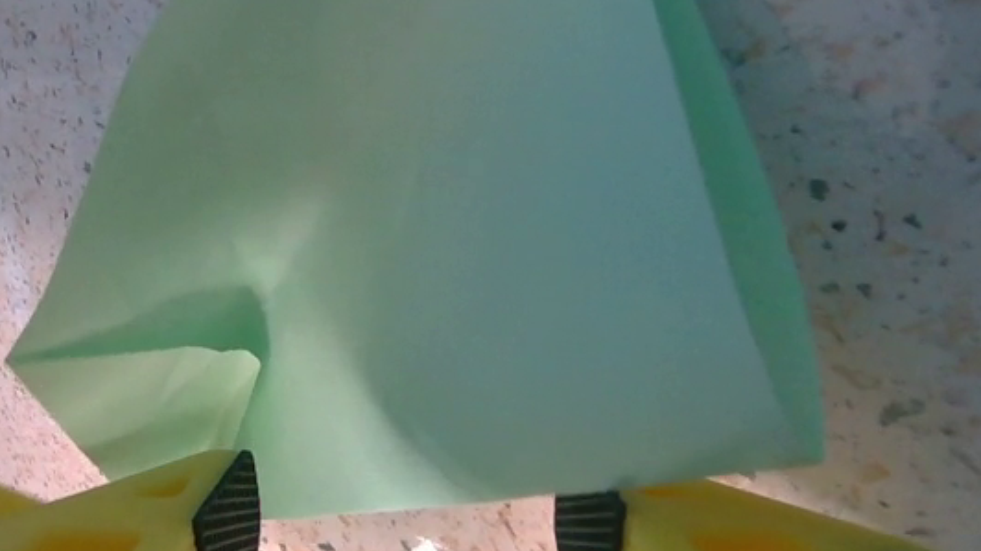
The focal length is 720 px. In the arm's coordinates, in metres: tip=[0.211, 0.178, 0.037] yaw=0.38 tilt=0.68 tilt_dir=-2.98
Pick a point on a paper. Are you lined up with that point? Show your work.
Paper: at (425, 187)
Spot straight below the gripper: (555, 357)
Error right in the picture ≈ -0.023 m
Error up in the picture ≈ 0.028 m
Picture right, in the arm's axes = (cos(yaw), sin(yaw)) = (cos(0.38), sin(0.38)) = (0.929, 0.371)
Picture up, in the arm's axes = (-sin(yaw), cos(yaw)) = (-0.371, 0.929)
Move = error right * picture right + error up * picture up = -0.023 * (0.929, 0.371) + 0.028 * (-0.371, 0.929) = (-0.032, 0.017) m
New position = tip + move = (0.211, 0.178) + (-0.032, 0.017) = (0.179, 0.195) m
Distance to move = sqrt((-0.032)^2 + 0.017^2) = 0.036 m
Lined up (within 0.02 m)? 0.036 >= 0.02, so no
